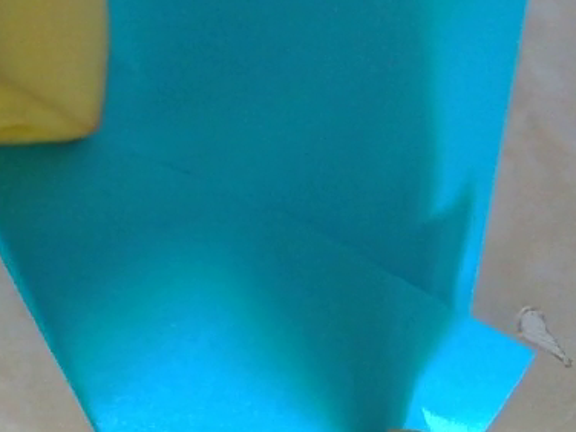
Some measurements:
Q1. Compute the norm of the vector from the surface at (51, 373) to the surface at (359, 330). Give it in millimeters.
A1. 56

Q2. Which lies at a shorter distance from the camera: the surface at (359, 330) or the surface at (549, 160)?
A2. surface at (359, 330)

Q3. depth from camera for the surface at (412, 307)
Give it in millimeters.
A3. 100

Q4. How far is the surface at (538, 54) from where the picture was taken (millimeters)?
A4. 125

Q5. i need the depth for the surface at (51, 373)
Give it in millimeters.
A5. 105

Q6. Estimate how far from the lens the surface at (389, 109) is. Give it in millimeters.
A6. 107

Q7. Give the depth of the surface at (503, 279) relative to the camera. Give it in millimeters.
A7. 114

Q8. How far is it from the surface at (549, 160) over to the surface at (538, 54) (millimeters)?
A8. 23

